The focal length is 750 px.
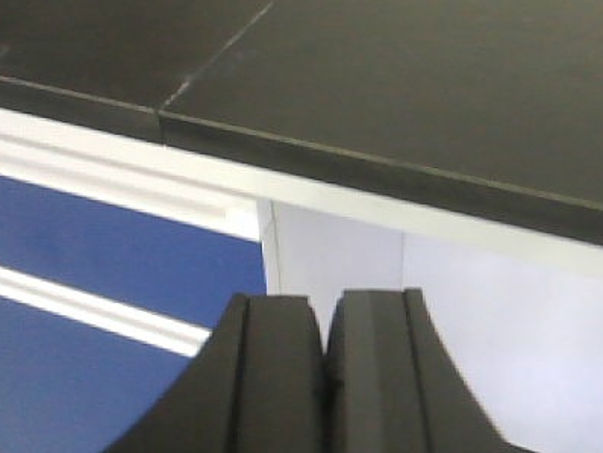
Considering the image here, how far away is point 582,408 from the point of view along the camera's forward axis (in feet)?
3.713

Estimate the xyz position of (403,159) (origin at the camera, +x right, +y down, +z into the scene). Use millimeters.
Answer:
(52, -34, 375)

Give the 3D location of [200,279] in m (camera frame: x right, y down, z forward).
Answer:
(-0.075, 0.039, 0.569)

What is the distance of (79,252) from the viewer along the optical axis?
0.612 metres

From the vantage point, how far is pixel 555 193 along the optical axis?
350 millimetres

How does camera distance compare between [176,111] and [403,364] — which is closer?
[403,364]

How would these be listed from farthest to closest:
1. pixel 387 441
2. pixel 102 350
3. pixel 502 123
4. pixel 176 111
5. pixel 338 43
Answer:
pixel 102 350 > pixel 338 43 > pixel 176 111 > pixel 502 123 > pixel 387 441

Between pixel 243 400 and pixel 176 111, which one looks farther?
pixel 176 111

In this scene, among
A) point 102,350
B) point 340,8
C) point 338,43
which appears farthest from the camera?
point 102,350

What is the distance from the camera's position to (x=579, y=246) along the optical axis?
362mm

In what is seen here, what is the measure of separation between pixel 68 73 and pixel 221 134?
116 millimetres

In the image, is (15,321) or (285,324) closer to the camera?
(285,324)

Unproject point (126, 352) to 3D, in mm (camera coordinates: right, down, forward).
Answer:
(-152, 109, 672)

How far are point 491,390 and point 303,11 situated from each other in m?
0.861

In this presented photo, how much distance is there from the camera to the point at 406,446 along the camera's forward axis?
0.276 feet

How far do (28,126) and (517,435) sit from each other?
982 mm

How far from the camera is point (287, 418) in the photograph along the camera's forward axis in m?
0.091

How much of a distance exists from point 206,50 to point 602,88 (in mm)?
238

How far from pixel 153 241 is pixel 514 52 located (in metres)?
0.292

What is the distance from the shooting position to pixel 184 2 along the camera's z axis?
0.521m

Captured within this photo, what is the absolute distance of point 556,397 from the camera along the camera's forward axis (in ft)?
3.744

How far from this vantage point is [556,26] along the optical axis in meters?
0.467

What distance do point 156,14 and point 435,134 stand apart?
0.765ft
